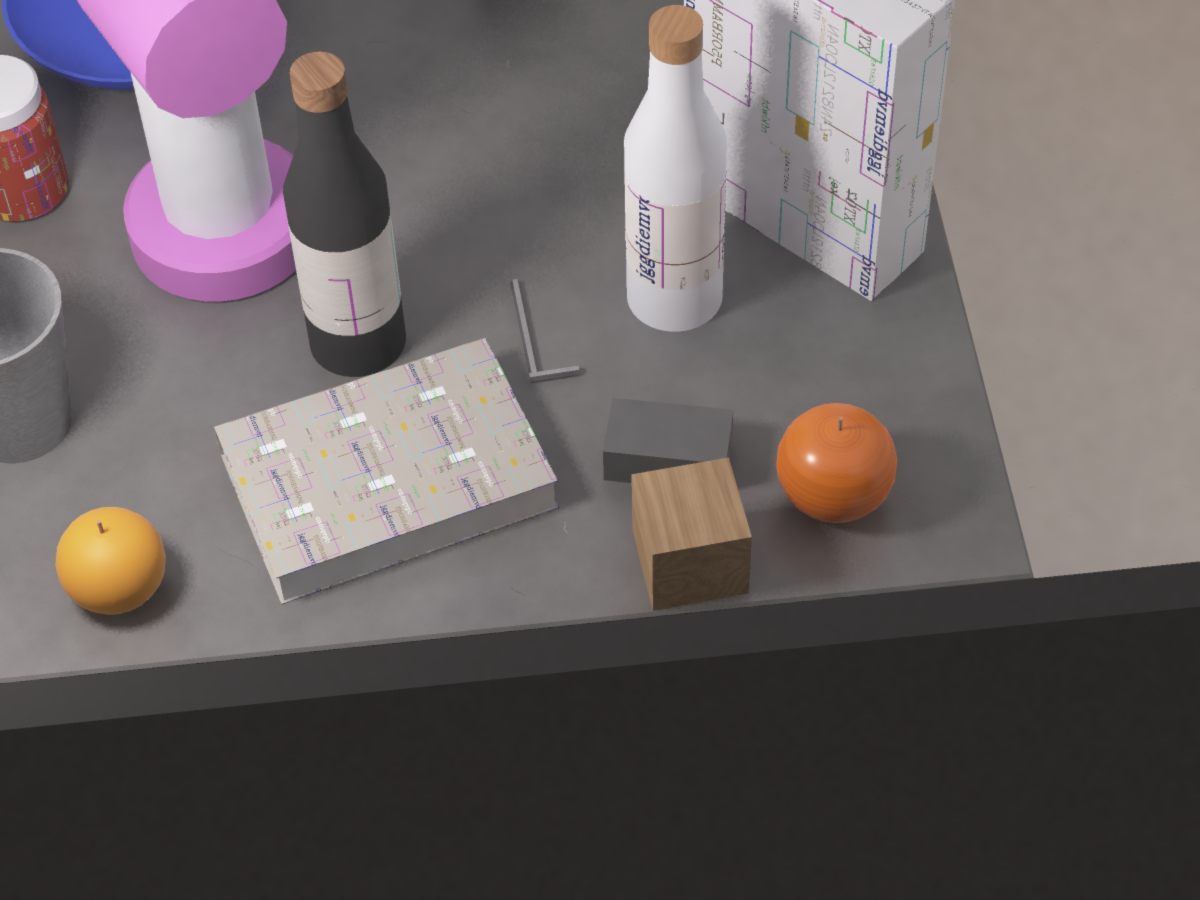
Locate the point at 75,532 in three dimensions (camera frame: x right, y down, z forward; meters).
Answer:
(-0.294, 0.046, 1.420)

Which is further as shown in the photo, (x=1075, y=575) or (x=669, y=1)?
(x=669, y=1)

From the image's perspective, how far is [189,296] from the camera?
5.198 feet

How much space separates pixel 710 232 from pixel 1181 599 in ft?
2.00

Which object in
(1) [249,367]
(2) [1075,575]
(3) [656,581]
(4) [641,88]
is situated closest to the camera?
(2) [1075,575]

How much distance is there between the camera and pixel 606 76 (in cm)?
170.3

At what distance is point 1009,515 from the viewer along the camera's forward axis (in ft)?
4.85

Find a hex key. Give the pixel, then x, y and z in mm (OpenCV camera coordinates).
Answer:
(529,342), at (-43, -66, 1558)

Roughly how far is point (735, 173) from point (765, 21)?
0.467 feet

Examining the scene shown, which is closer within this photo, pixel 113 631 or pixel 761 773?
pixel 761 773

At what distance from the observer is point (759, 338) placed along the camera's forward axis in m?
1.56

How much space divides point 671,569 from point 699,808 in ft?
1.30

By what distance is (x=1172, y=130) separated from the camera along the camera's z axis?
275.9 centimetres

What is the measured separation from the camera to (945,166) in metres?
2.73

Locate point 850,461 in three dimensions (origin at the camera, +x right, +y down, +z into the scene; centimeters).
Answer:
(14.2, 0.7, 143.1)

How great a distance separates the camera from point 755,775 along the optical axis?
1.01 metres

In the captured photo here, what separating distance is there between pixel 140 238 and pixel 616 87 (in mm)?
339

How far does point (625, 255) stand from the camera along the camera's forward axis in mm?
1606
